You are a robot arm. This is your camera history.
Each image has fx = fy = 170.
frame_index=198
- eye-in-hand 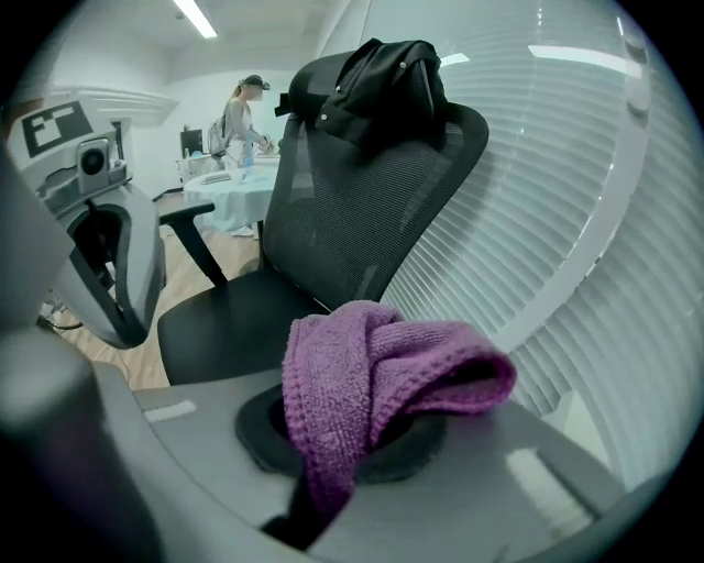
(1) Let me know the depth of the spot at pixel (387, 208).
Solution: 297 millimeters.
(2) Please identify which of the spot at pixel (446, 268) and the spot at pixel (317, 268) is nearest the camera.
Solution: The spot at pixel (446, 268).
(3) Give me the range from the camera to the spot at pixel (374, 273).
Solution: 335 millimeters.
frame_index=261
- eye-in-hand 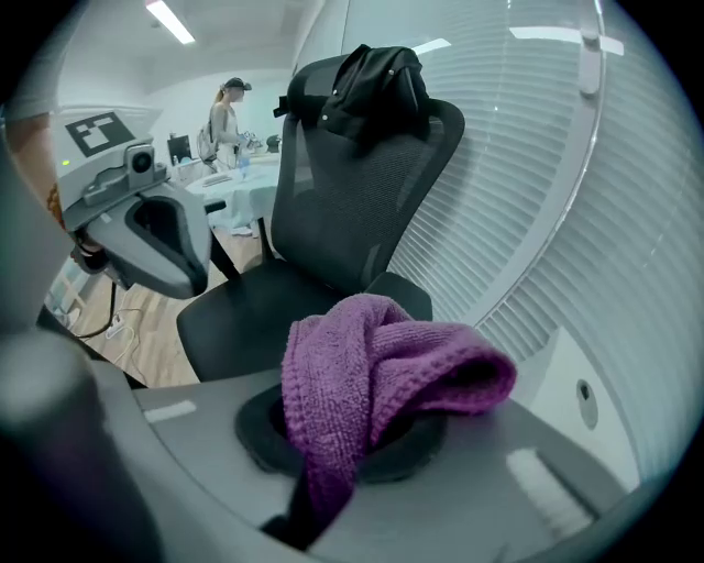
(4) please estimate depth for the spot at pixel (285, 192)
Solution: 502 millimeters.
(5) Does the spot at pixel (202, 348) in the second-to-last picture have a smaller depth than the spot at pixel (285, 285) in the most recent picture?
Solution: Yes.
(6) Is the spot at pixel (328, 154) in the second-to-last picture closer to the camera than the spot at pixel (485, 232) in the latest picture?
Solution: No.
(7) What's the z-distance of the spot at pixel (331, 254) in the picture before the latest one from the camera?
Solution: 396 millimeters.
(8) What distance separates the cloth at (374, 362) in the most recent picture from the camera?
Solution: 68 millimeters.
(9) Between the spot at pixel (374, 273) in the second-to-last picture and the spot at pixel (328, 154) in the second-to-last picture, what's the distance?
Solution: 297 millimeters.
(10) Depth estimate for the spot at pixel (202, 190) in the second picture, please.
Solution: 546 millimeters.
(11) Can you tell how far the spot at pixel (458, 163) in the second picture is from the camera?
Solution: 298 millimeters.
